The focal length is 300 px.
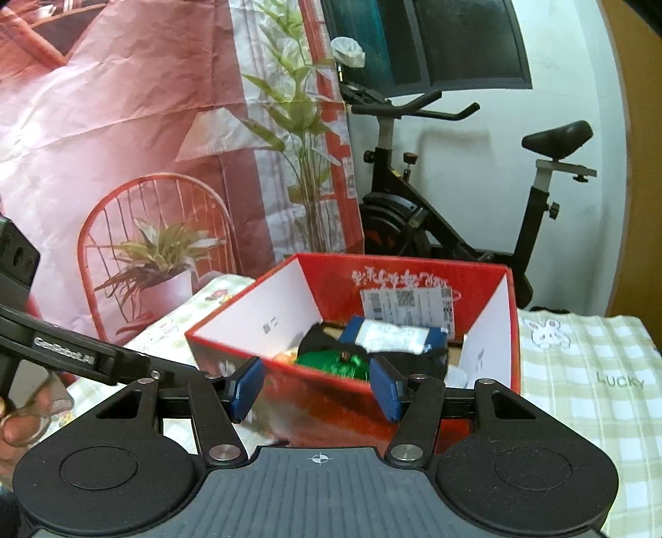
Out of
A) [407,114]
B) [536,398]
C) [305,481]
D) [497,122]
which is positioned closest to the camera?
[305,481]

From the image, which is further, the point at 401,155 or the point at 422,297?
the point at 401,155

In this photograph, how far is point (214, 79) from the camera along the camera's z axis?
24.89 inches

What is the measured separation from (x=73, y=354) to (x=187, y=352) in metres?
0.400

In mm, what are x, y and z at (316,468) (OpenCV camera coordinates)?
(0, 35, 53)

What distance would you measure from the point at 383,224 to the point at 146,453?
3.911 ft

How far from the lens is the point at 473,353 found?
306mm

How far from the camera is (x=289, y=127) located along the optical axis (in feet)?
2.727

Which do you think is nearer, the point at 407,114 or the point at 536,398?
the point at 536,398

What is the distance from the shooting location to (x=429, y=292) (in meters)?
0.384

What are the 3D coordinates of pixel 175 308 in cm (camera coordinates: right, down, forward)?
(-35.4, 4.9, 72.1)

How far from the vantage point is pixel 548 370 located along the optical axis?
31.6cm

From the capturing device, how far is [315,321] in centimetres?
48.3

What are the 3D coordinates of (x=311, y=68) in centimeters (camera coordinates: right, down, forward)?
(-1.6, -71.8, 82.0)

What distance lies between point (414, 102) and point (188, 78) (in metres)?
0.589

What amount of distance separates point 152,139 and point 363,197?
852mm

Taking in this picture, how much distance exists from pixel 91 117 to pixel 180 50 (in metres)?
0.281

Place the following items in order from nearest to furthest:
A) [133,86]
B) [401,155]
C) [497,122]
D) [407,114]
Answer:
1. [133,86]
2. [407,114]
3. [497,122]
4. [401,155]

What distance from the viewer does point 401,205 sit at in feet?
3.564

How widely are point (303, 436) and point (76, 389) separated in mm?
460

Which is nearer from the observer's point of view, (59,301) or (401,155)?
(59,301)

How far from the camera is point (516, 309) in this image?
24.6 centimetres

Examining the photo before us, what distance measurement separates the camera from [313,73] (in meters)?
0.828
